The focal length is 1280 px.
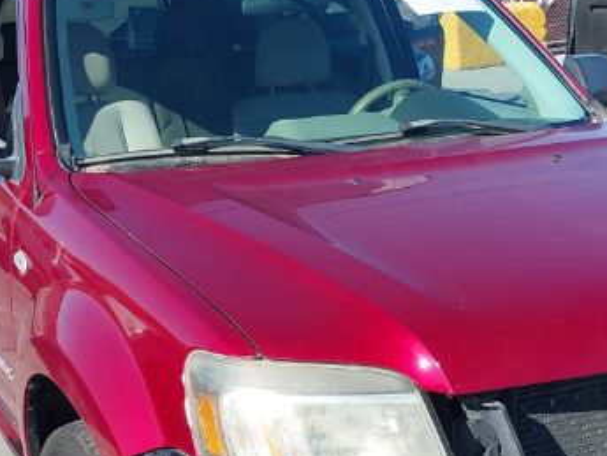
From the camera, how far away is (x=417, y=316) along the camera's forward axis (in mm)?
2518

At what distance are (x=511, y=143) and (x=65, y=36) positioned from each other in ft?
4.43

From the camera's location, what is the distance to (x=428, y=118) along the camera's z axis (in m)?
3.96

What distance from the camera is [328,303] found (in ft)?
8.49

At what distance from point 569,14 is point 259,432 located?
18743mm

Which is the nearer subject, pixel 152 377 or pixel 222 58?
pixel 152 377

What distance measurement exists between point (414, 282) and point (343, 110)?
4.68 ft

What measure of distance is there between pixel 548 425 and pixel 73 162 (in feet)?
5.19

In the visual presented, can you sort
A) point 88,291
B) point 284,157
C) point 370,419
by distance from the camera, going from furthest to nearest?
point 284,157, point 88,291, point 370,419

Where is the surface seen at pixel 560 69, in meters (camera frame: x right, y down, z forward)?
(0.88, -0.54, 4.42)

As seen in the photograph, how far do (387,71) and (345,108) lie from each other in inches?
13.4

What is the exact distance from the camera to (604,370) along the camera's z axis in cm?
252

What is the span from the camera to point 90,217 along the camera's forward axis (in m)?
3.18

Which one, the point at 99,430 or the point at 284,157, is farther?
the point at 284,157

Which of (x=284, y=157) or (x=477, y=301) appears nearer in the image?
(x=477, y=301)

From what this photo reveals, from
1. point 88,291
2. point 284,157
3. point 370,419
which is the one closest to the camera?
point 370,419

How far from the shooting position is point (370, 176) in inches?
134

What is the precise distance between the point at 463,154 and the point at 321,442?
55.1 inches

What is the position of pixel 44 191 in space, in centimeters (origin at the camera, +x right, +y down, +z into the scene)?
(-69, -10, 345)

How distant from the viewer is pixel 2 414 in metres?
4.07

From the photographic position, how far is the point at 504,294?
102 inches

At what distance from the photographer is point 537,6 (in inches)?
820

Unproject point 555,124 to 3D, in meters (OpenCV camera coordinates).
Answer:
(0.79, -0.32, 4.04)
